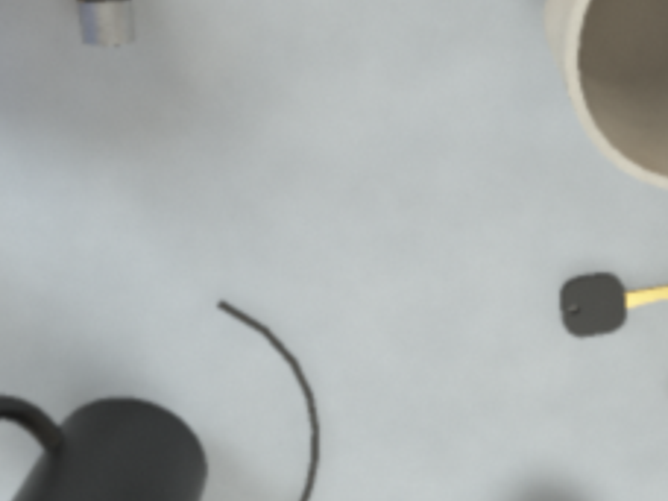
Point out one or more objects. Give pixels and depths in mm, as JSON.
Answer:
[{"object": "mug", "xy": [101, 490], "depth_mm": 313}, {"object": "key", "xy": [610, 303], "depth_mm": 344}]

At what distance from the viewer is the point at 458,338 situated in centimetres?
35.6

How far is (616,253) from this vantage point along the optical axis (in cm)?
34.0

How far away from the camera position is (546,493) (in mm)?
380

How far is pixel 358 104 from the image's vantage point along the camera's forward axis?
32.5 centimetres

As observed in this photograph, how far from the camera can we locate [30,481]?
0.327m

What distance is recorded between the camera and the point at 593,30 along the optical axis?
1.010 ft

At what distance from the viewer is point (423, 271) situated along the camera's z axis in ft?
1.138

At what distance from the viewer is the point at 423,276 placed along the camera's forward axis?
348mm
